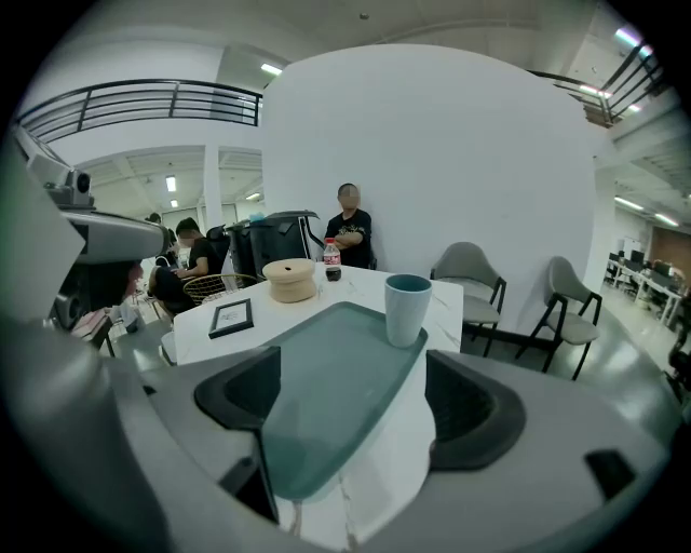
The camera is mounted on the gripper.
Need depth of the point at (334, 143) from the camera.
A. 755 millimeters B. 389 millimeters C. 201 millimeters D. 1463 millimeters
D.
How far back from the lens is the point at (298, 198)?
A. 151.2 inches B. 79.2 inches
B.
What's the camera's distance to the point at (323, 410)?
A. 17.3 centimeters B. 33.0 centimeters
A.
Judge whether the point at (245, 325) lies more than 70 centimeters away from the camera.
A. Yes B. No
B.
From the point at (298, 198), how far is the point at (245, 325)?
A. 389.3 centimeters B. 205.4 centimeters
B.
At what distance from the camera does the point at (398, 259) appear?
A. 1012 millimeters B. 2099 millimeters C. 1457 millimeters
C.
